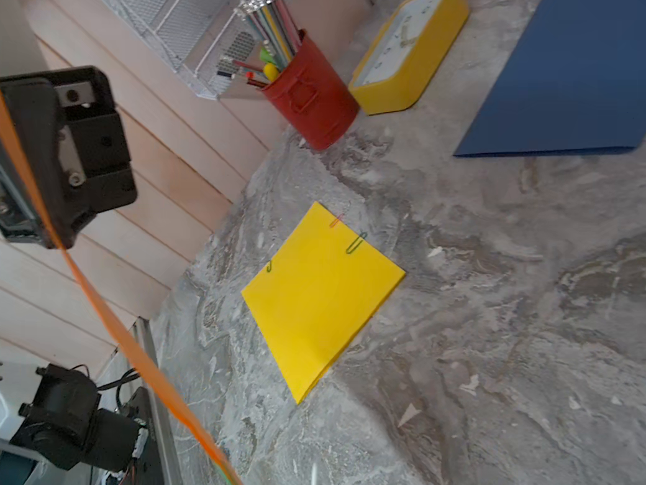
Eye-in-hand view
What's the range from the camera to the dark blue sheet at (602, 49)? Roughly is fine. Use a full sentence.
In camera coordinates, the dark blue sheet at (602, 49) has a depth of 36 centimeters.

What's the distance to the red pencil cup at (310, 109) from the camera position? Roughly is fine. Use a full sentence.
From the viewpoint of this photo, the red pencil cup at (310, 109) is 58 centimeters away.

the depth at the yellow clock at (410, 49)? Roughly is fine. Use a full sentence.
Along the camera's viewing axis, the yellow clock at (410, 49) is 51 centimeters out.

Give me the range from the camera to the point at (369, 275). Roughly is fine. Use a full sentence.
The point at (369, 275) is at a depth of 40 centimeters.

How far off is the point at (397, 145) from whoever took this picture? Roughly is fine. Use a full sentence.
By my estimate, the point at (397, 145) is 50 centimeters from the camera.

